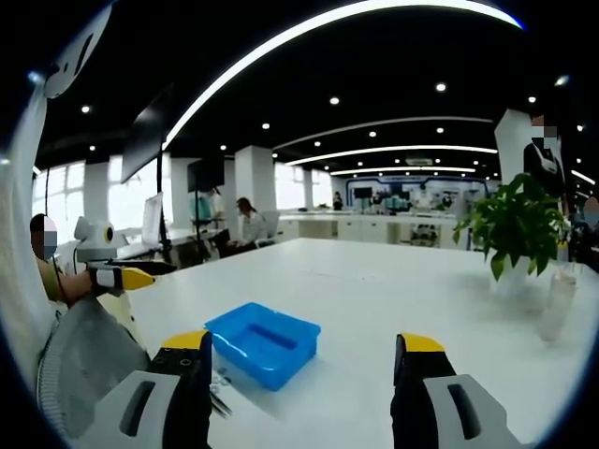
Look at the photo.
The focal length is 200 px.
(1) how far is it the point at (403, 199) to the point at (228, 200)
(A) 9.1 m
(B) 4.6 m
Solution: B
(2) Estimate how far from the lens the point at (429, 191) is.
(A) 16.4 m
(B) 6.9 m
(C) 10.6 m
(D) 4.4 m
Solution: D
(3) Pick the farther one: the point at (403, 199) or the point at (169, 135).
(A) the point at (403, 199)
(B) the point at (169, 135)
Solution: A
(4) Taking the point at (423, 221) as the closer one, how much farther is the point at (228, 200)?
(A) 6.7 m
(B) 3.7 m
(C) 2.1 m
(D) 12.1 m
Solution: C
(5) is the camera less than 2 m away from the point at (182, 206)
(A) Yes
(B) No
Solution: B
